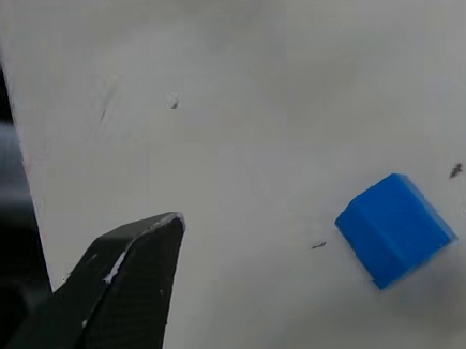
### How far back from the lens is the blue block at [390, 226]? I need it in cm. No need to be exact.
About 13 cm from the camera.

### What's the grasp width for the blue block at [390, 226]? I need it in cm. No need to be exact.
Around 3 cm, I'd say.

